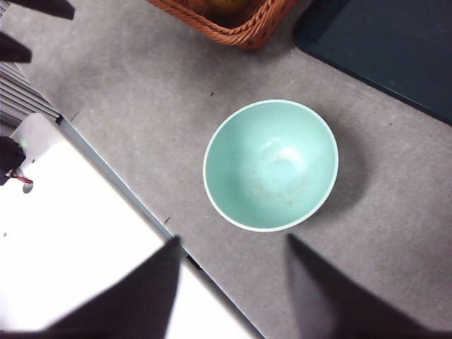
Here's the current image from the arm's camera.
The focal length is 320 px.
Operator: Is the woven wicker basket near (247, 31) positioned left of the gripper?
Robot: no
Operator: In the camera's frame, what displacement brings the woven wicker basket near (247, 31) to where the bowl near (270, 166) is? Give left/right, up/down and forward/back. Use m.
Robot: 0.025m right, 0.133m down, 0.015m forward
